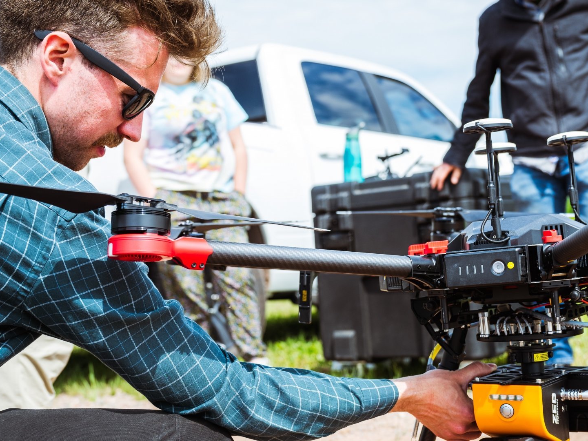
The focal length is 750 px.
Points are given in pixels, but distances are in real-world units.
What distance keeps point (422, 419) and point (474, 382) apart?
0.16 metres

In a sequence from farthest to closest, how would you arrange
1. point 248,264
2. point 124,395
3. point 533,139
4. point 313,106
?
1. point 313,106
2. point 124,395
3. point 533,139
4. point 248,264

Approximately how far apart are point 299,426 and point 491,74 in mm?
2749

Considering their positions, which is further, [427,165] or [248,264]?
[427,165]

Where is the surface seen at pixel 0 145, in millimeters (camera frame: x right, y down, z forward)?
(-542, -139, 1394)

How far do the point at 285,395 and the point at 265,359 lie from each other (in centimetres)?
270

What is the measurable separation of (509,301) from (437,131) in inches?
201

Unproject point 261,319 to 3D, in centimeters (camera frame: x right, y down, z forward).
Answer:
(-21, 64, 482)

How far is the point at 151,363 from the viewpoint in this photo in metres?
1.47

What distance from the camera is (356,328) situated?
4206 millimetres

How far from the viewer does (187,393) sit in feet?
4.99

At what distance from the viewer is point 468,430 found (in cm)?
171

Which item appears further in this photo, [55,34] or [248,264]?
[55,34]

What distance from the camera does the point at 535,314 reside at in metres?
1.50

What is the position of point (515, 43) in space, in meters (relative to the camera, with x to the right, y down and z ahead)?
(1.11, -0.89, 3.71)

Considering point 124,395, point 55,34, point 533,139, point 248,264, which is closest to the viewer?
point 248,264

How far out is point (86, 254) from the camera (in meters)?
1.39

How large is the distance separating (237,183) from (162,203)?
3.16m

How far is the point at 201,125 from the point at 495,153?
287cm

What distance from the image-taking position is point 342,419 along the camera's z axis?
1.61 m

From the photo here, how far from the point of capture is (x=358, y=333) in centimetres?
420

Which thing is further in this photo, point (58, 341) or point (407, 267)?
point (58, 341)

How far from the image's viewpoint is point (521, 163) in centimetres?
367
